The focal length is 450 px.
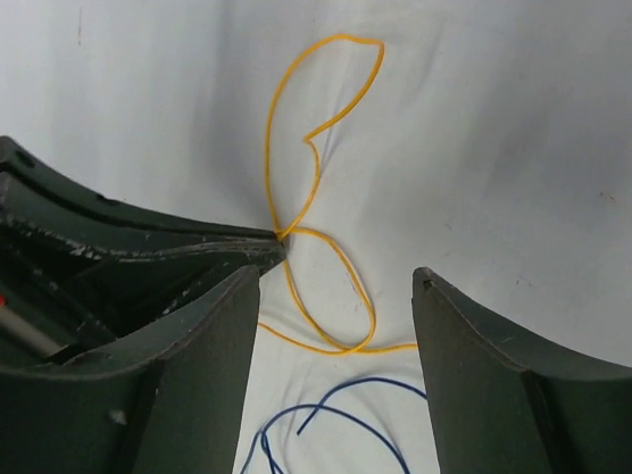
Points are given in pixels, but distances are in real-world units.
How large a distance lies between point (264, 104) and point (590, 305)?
167 millimetres

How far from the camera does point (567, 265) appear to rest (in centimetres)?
14.8

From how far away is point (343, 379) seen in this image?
0.22m

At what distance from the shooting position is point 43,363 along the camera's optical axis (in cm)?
15.8

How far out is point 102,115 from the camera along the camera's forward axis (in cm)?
31.5

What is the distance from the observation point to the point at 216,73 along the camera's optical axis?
0.782 ft

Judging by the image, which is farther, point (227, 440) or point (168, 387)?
point (227, 440)

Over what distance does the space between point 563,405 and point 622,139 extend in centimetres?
11.7

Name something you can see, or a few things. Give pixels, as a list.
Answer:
- navy cable [356,380]
- yellow cable [267,138]

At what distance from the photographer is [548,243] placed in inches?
5.92

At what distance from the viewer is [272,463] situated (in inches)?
10.38

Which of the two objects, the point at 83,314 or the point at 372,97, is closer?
the point at 83,314

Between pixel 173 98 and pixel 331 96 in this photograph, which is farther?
pixel 173 98

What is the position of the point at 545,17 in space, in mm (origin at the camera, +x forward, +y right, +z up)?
(139, 75, 72)

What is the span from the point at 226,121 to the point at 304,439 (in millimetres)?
177

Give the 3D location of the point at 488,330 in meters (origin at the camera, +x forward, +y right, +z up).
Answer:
(0.089, 0.035, -0.019)

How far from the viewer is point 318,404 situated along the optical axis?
0.761 feet

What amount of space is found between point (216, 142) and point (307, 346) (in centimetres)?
12.0
